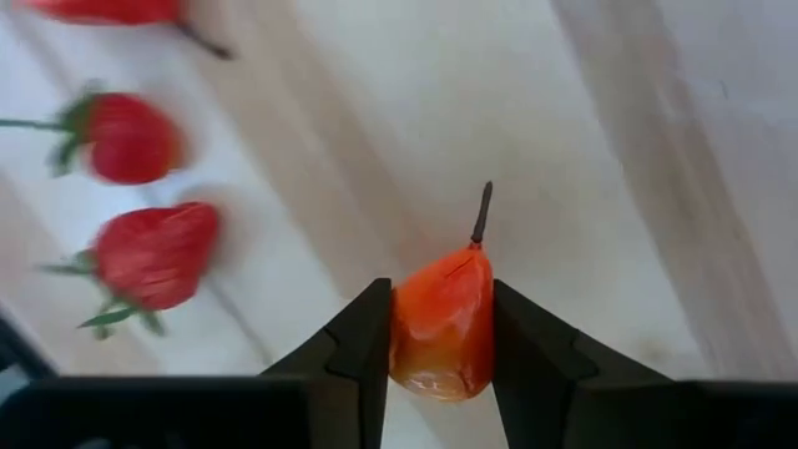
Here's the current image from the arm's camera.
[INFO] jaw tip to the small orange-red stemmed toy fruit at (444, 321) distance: 2 centimeters.
